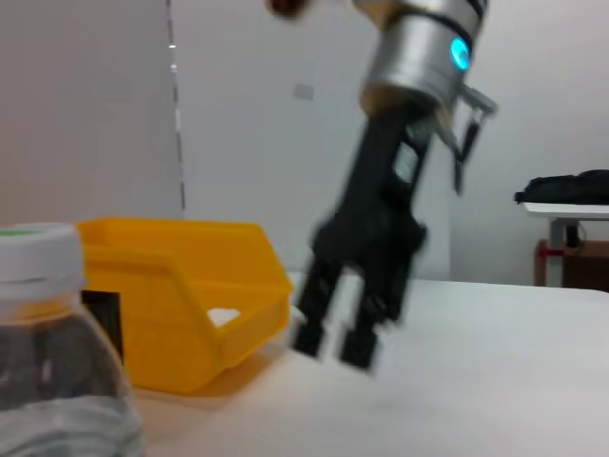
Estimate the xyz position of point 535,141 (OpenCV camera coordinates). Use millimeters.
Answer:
(1044, -396, 2576)

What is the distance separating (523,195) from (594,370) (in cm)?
177.5

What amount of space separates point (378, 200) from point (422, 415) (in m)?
0.166

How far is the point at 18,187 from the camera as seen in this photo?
594 mm

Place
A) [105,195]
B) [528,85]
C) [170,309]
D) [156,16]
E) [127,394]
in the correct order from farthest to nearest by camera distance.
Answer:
1. [528,85]
2. [156,16]
3. [105,195]
4. [170,309]
5. [127,394]

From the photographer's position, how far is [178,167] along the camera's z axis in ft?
2.961

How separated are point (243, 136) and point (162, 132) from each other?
0.387 feet

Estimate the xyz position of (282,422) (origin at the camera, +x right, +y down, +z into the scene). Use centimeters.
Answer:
(-1.2, 14.0, 42.5)

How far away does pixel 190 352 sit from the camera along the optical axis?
0.446 metres

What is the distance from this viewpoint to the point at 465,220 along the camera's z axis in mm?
2706

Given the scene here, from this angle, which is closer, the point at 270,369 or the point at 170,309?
the point at 170,309

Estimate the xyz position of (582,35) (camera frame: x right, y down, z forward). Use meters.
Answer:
(1.192, -0.820, 2.451)

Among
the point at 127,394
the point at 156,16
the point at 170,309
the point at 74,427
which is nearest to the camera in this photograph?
the point at 74,427

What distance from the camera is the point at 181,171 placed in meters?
0.908

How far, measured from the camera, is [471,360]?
53.0 cm

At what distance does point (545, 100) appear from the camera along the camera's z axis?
253.6cm

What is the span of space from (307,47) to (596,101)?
2.105 metres

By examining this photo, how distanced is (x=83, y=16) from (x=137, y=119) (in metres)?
0.150

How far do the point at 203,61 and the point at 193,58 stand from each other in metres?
0.016

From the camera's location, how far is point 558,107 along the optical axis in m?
2.529

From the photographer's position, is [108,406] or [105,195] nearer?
[108,406]

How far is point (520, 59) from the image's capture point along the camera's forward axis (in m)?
2.528
